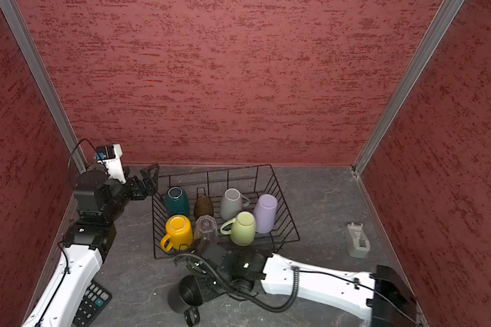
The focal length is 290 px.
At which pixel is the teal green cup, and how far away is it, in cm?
(176, 201), 95.1 cm
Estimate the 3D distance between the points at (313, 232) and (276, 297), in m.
0.294
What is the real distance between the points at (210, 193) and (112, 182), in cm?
60.6
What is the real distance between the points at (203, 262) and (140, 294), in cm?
40.5
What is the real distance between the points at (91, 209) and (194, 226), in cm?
41.3
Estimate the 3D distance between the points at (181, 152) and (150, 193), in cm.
55.3
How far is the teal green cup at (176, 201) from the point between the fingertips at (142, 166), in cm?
22.4
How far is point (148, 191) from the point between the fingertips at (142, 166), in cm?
9.6
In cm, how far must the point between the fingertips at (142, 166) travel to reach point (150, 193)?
10.0
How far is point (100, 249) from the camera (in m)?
0.547
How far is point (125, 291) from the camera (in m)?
0.890
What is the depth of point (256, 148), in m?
1.197
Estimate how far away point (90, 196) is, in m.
0.540
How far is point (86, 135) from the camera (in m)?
1.153
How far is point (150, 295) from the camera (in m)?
0.883
